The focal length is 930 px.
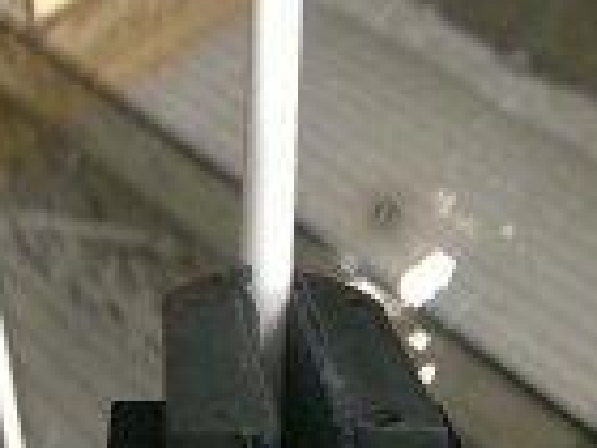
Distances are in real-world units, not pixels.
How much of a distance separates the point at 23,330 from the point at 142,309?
4.1cm

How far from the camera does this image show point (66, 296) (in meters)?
0.29

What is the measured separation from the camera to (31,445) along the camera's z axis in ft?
0.84

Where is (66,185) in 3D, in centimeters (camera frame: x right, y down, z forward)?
(-6.6, -1.1, 26.0)

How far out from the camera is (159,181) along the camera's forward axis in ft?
0.75

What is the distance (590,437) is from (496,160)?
0.16 metres

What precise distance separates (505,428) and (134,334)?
11.8cm

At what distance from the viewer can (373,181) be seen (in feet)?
1.09

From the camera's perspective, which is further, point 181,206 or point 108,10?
point 108,10

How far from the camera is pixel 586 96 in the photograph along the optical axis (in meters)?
0.35

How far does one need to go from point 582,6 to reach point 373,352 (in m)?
0.27

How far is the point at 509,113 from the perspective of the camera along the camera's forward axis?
1.175 ft

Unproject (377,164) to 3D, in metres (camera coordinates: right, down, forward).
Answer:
(0.027, -0.020, 0.337)

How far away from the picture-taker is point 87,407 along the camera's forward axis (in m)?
0.26

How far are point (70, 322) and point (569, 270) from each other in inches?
6.38

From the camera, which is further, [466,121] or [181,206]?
[466,121]

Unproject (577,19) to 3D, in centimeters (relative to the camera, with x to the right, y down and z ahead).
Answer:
(9.3, -6.9, 33.4)

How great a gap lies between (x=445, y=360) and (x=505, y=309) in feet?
0.32

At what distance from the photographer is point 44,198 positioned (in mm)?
277

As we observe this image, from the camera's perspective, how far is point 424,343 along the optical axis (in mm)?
204
